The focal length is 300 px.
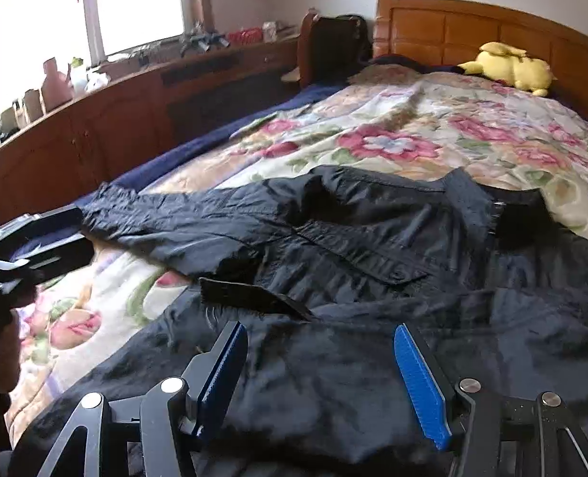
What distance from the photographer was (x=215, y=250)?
35.2cm

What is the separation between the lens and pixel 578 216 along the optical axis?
1.190ft

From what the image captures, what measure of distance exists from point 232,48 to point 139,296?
1370 mm

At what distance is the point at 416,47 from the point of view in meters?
1.362

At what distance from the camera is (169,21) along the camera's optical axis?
1.354 metres

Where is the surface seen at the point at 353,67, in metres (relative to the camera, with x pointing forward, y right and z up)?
(1.327, 0.274, 0.858)

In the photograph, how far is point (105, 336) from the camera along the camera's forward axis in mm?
297

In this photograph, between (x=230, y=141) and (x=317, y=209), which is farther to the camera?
(x=230, y=141)

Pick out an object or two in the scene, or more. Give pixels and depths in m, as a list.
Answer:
- wooden headboard [491, 27]: 1.070 m

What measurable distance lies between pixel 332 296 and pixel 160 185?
470 millimetres

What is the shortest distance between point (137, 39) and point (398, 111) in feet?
4.852

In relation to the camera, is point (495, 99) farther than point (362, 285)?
Yes

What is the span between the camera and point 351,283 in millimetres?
326

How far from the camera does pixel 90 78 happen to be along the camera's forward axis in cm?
90.1

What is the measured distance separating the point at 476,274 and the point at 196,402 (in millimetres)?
342

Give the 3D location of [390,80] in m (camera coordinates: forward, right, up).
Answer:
(1.167, 0.410, 0.707)

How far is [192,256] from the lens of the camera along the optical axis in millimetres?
353

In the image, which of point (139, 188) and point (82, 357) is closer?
point (82, 357)
